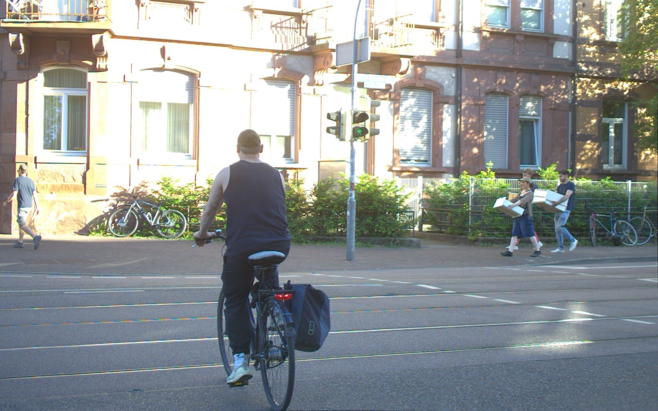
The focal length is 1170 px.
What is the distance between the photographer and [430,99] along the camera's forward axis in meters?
30.7

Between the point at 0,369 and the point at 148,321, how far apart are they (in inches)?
131

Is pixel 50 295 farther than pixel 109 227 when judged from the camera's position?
No

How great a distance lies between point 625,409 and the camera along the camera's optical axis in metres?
7.92

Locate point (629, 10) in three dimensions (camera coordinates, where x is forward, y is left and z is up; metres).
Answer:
(33.94, -8.73, 5.49)

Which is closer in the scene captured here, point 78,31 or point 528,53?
point 78,31

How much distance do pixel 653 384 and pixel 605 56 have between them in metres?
25.7

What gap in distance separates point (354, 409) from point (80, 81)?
20487mm

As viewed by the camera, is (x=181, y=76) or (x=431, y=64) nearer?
(x=181, y=76)

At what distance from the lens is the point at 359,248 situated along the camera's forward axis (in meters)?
22.5

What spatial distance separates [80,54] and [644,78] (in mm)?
16498

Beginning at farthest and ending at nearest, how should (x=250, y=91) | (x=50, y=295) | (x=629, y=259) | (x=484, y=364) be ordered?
(x=250, y=91) > (x=629, y=259) > (x=50, y=295) > (x=484, y=364)

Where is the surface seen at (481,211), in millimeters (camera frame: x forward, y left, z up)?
(26539, -3501, -225)

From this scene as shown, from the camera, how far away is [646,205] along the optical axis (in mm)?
28140

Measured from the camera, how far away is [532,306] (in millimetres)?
14645

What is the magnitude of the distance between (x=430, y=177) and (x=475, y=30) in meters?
4.04

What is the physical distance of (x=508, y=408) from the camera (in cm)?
774

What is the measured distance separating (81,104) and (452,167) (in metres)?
9.83

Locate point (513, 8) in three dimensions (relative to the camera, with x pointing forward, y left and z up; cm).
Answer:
(3181, -505, 520)

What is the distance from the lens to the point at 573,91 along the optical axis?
107 feet

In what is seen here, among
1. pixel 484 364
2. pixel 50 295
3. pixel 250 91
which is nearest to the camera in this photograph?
pixel 484 364

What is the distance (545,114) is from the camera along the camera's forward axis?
3240cm

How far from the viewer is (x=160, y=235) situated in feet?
85.4
